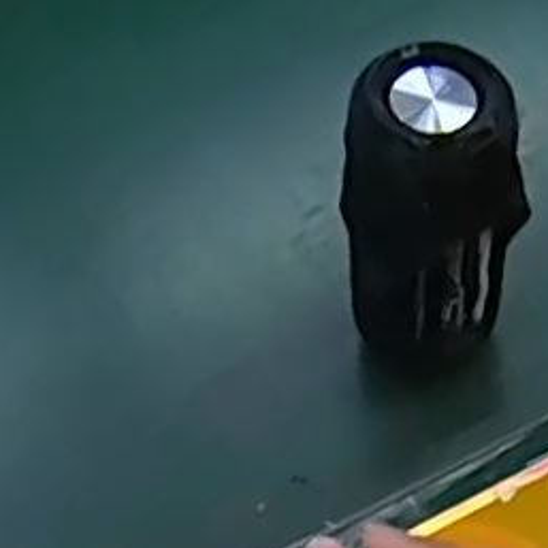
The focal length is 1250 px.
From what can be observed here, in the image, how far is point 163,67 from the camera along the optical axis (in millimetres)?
1080

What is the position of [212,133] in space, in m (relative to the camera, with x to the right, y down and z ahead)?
(-0.053, -0.123, 1.103)

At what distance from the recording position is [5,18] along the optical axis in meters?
1.05

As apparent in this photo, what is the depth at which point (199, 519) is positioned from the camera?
522mm

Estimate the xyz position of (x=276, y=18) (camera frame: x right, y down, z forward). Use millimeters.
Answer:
(3, -215, 1060)

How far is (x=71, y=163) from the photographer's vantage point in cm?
110.0

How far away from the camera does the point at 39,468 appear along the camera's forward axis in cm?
54.6

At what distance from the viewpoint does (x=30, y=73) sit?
42.13 inches

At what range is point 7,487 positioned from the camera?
0.54 meters

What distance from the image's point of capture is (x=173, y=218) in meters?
1.12

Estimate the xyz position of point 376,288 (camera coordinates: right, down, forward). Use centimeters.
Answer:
(4.3, 0.6, 51.6)

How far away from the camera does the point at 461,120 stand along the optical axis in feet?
1.55
